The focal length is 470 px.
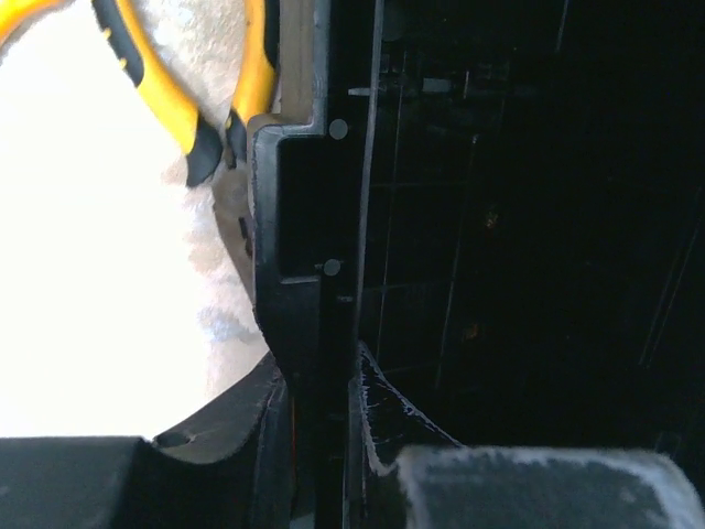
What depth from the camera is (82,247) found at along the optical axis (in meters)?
0.18

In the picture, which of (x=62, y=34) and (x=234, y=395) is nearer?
(x=234, y=395)

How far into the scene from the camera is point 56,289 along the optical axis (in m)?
0.18

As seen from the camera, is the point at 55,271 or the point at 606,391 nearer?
the point at 55,271

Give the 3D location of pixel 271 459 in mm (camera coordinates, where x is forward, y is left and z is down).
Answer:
(78, 13, 32)

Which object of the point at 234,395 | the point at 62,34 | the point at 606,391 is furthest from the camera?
the point at 606,391

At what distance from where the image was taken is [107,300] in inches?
7.52

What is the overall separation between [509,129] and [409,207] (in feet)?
0.16

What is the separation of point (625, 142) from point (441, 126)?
77 millimetres

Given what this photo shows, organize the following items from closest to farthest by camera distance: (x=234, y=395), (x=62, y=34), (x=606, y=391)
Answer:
1. (x=234, y=395)
2. (x=62, y=34)
3. (x=606, y=391)

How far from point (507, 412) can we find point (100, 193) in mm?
197

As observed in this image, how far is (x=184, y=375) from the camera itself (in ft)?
0.71

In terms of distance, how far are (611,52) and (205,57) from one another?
154 mm

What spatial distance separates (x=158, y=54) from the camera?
16.6 centimetres

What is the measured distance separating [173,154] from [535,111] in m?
0.14

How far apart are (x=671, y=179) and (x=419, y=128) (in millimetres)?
105

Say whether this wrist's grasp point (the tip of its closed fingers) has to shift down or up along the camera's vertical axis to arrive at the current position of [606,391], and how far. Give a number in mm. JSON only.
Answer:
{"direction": "down", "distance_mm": 30}

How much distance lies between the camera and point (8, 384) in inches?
7.46

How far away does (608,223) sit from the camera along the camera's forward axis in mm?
197

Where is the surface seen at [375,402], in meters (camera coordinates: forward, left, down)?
(0.091, -0.004, 0.027)

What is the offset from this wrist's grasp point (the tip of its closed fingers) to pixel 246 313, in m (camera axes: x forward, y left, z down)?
(0.067, 0.040, -0.003)

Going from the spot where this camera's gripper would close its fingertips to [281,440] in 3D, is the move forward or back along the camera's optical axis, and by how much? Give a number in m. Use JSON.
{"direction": "back", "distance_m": 0.059}

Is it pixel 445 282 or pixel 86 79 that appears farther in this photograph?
pixel 445 282

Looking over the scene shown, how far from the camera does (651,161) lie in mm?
189

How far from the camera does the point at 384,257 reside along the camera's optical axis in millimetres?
188

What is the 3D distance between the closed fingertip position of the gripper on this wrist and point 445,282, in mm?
74

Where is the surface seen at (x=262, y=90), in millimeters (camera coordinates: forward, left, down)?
(164, 31, -60)
